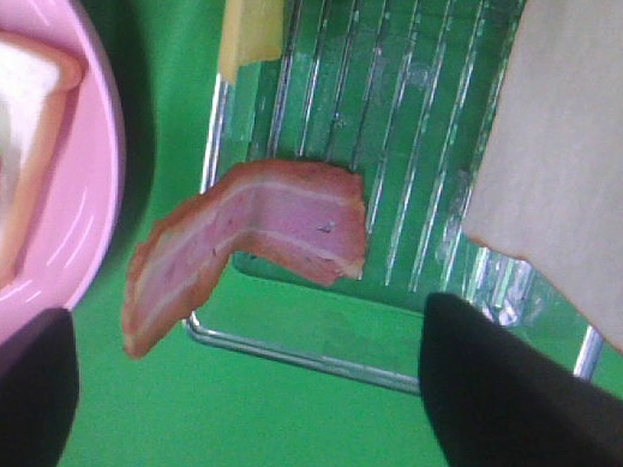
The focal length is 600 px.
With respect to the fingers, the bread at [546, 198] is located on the right.
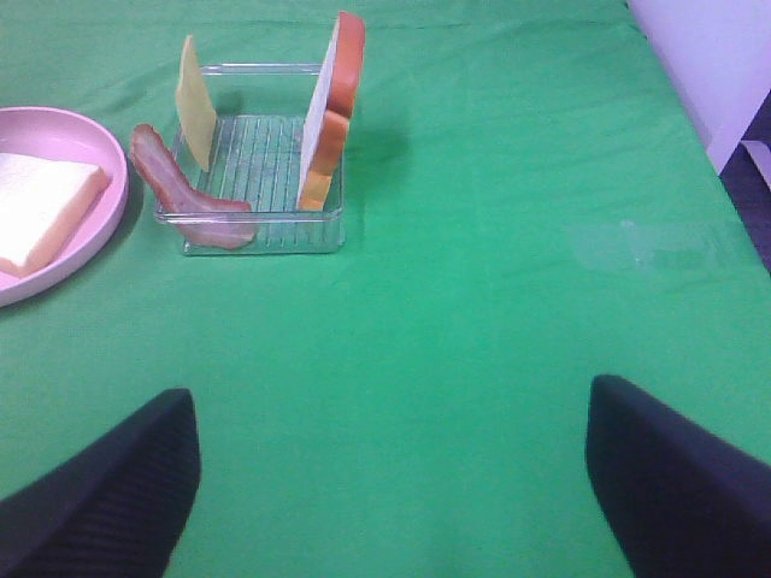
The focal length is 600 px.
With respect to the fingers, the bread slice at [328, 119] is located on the left.
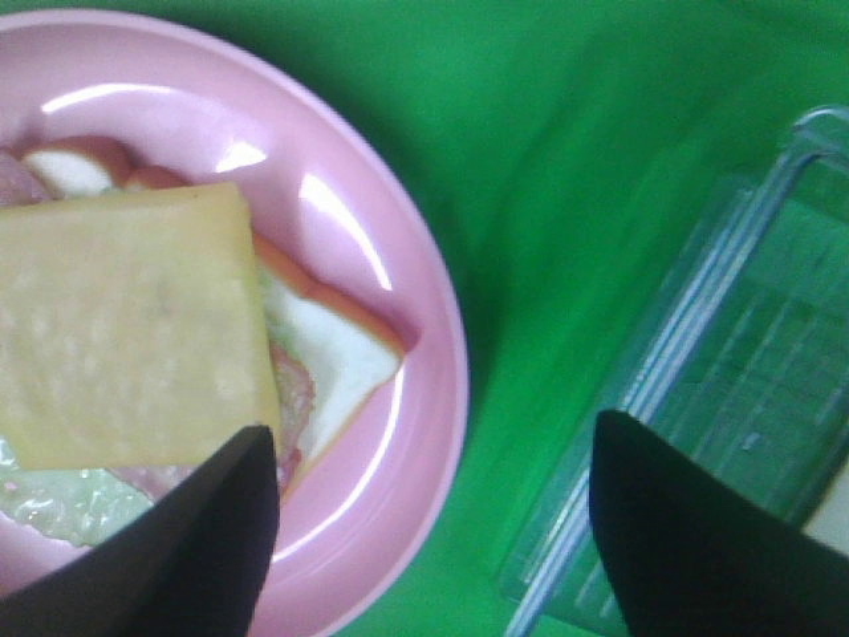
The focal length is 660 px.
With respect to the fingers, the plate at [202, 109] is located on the left.
